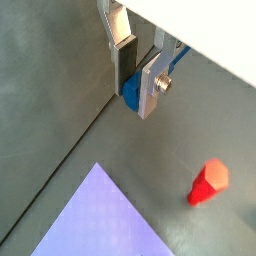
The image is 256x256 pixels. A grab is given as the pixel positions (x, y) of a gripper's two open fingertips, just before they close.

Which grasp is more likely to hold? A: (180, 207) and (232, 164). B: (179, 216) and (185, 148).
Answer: A

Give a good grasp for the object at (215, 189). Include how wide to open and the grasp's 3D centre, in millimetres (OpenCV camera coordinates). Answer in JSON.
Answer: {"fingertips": [[191, 163], [222, 207]], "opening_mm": 45, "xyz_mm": [89, 46, 171]}

